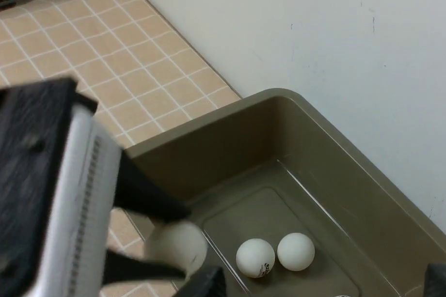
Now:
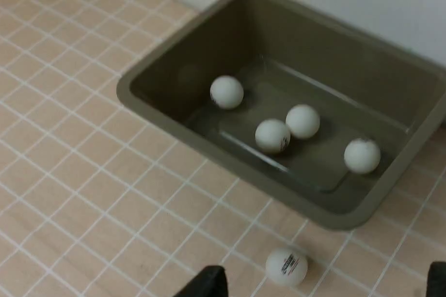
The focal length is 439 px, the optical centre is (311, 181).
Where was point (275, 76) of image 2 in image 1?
[283, 186]
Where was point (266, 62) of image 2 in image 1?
[280, 168]
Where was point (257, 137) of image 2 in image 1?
[238, 254]
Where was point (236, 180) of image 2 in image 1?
hidden
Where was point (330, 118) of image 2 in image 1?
[326, 253]
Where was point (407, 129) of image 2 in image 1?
out of view
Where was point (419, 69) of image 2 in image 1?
[433, 245]
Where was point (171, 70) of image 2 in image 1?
[176, 156]
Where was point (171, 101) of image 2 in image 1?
[165, 185]
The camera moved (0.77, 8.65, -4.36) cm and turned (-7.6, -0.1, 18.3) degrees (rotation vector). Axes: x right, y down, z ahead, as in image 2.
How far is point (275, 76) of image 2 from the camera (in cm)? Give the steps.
In image 1: (283, 186)
Lens distortion: small
With the camera's turn undone = (283, 186) rotated by (7.6, 0.1, -18.3) degrees = (277, 137)
Disparity in y = 137 - 76 = 61 px
Pixels from centre = 137 - 181 = -44 px
Depth = (focal length * move down - pixels from centre * move ahead) / disparity = (439 * 8.65 - (-44) * (-4.36)) / 61 = (3797.35 - 191.84) / 61 = 3605.51 / 61 = 59.1 cm
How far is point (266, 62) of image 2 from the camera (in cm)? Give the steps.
In image 1: (280, 168)
Lens distortion: small
With the camera's turn undone = (280, 168) rotated by (7.6, 0.1, -18.3) degrees = (269, 121)
Disparity in y = 121 - 62 = 59 px
Pixels from centre = 121 - 181 = -60 px
Depth = (focal length * move down - pixels from centre * move ahead) / disparity = (439 * 8.65 - (-60) * (-4.36)) / 59 = (3797.35 - 261.6) / 59 = 3535.75 / 59 = 59.9 cm
